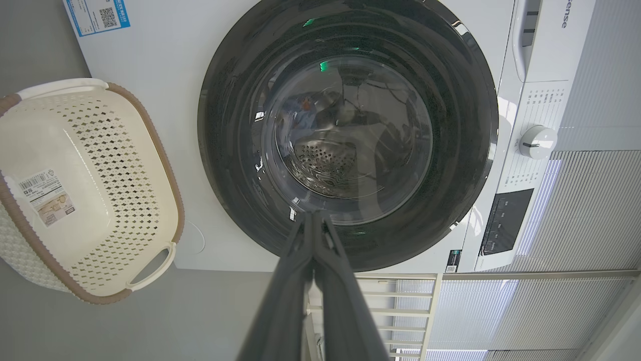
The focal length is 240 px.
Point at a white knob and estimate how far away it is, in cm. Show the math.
Pixel: (537, 144)
Edge pixels: (522, 136), (554, 148)
Size in the image = sqrt((554 - 522)^2 + (148 - 136)^2) = 34 px
Physical size: about 5.2 cm
Depth = focal length * physical size / size in the image = 240 * 5.2 / 34 = 36.7 cm
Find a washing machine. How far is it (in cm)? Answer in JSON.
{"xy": [339, 107], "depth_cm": 40.3}
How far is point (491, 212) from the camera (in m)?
0.425
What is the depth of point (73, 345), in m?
0.359
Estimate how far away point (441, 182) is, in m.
0.382
